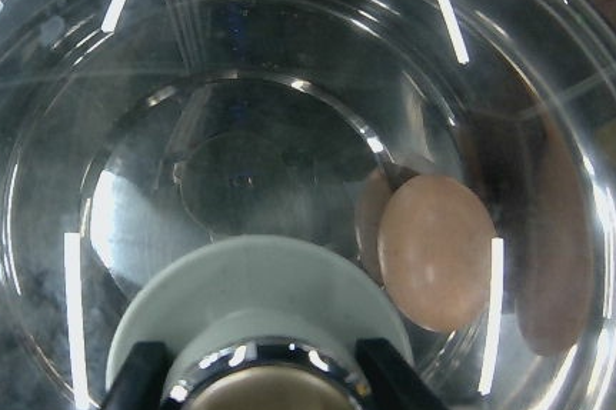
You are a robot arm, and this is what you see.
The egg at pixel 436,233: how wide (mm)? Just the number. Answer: 39
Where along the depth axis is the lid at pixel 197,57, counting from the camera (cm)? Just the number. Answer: 24.1
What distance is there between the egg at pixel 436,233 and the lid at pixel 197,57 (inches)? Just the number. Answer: 4.2
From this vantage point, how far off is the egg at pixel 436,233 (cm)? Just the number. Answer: 23.6
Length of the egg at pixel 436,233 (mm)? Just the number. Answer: 56
